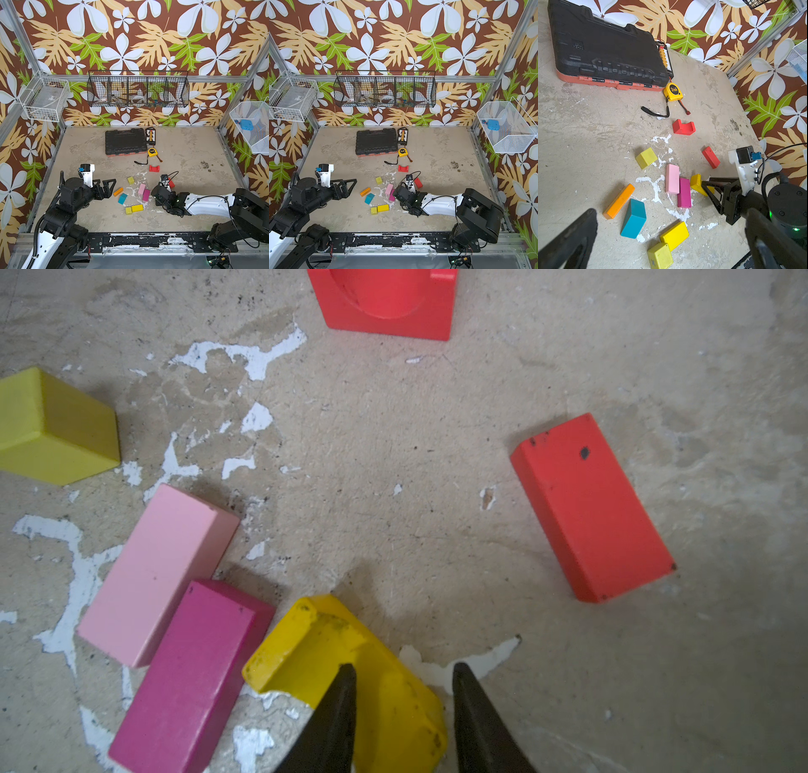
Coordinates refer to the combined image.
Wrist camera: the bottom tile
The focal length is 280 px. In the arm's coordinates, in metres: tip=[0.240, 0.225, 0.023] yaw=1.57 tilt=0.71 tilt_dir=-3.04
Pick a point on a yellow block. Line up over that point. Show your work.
Yellow block: at (315, 653)
Going straight down, the gripper lands at: (400, 681)
Error right in the image ≈ -0.028 m
Error up in the image ≈ 0.008 m
Image right, in the arm's axes = (cos(yaw), sin(yaw)) = (cos(1.57), sin(1.57)) = (0.001, 1.000)
Image up, in the arm's axes = (-sin(yaw), cos(yaw)) = (-1.000, 0.001)
Move = error right × image right + error up × image up = -0.028 × (0.001, 1.000) + 0.008 × (-1.000, 0.001) = (-0.008, -0.028) m
New position = tip + move = (0.240, 0.225) + (-0.008, -0.028) = (0.232, 0.197) m
Length of the move = √((-0.008)² + (-0.028)²) = 0.029 m
Lined up to begin with (within 0.02 m)? 0.029 ≥ 0.02, so no
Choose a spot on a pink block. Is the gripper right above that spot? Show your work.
Pink block: at (158, 570)
Going straight down, the gripper lands at: (400, 681)
Error right in the image ≈ -0.092 m
Error up in the image ≈ 0.034 m
Image right, in the arm's axes = (cos(yaw), sin(yaw)) = (cos(1.57), sin(1.57)) = (0.001, 1.000)
Image up, in the arm's axes = (-sin(yaw), cos(yaw)) = (-1.000, 0.001)
Move = error right × image right + error up × image up = -0.092 × (0.001, 1.000) + 0.034 × (-1.000, 0.001) = (-0.034, -0.092) m
New position = tip + move = (0.240, 0.225) + (-0.034, -0.092) = (0.206, 0.133) m
Length of the move = √((-0.034)² + (-0.092)²) = 0.098 m
Lined up (within 0.02 m)? 0.098 ≥ 0.02, so no
